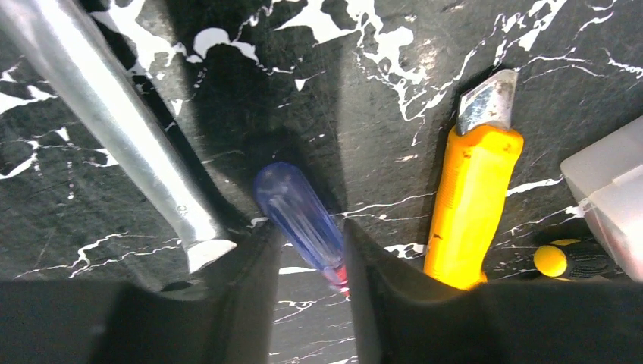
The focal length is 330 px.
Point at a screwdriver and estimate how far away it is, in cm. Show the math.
Pixel: (286, 199)
Endpoints: (290, 241), (329, 215)
Size in the image = sqrt((329 - 290)^2 + (241 - 215)^2) = 47 px
Physical size ≈ 1.9 cm
Distance = focal length * physical size / size in the image = 330 * 1.9 / 47 = 13.3 cm
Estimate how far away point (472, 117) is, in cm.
11.6
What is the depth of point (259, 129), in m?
0.11
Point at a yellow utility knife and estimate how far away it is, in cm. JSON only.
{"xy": [483, 142], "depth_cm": 11.5}
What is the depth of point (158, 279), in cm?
16.5
